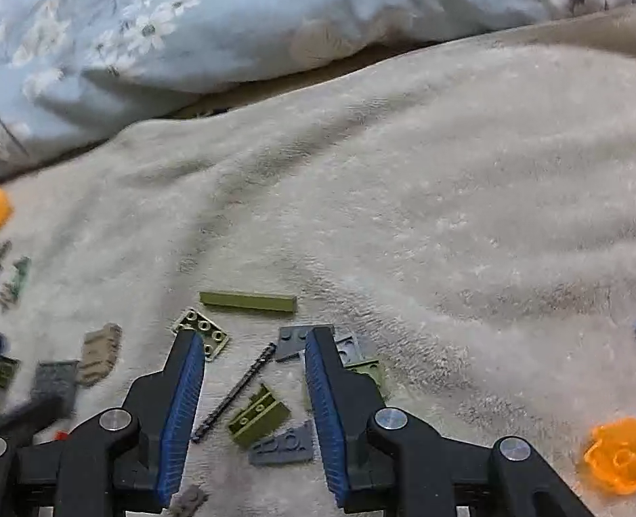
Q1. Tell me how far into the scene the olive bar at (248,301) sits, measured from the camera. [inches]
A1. 7.2 in.

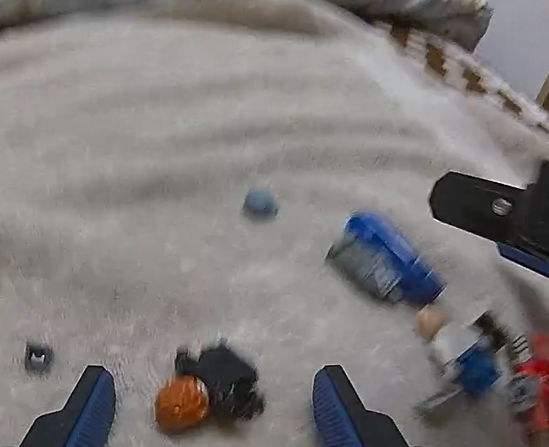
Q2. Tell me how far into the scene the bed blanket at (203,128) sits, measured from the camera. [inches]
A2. 8.5 in.

